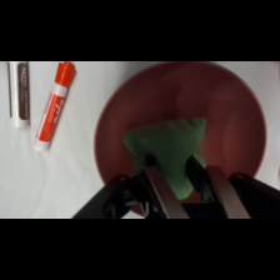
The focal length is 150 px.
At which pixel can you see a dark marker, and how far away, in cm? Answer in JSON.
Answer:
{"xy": [21, 93], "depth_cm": 18.6}

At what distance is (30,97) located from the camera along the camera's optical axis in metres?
0.198

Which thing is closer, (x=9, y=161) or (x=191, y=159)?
(x=191, y=159)

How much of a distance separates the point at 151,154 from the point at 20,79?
0.599ft

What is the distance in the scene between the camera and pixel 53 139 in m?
0.214

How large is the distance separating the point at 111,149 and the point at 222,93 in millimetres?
135

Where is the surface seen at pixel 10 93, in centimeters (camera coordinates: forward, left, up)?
(18.3, 15.7, 5.9)

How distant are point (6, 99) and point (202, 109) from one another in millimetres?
255

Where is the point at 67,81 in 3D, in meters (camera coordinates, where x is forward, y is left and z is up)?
(0.182, 0.089, 0.073)

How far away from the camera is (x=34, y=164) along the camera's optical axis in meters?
0.226

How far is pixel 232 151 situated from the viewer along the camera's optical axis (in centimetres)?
18.7

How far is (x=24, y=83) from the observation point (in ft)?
0.609

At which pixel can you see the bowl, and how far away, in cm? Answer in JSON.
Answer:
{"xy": [232, 125], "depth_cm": 17.8}

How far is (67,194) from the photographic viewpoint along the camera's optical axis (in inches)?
9.44

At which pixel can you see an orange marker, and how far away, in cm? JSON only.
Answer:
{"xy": [55, 105], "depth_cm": 18.8}

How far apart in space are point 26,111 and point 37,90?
31 mm

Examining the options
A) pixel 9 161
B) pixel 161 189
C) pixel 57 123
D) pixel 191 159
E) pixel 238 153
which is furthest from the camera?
pixel 9 161

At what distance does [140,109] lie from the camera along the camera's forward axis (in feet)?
0.607

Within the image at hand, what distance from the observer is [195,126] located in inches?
5.70

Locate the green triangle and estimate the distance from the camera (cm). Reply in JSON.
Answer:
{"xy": [169, 150], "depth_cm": 13.2}

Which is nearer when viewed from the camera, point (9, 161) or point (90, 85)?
point (90, 85)
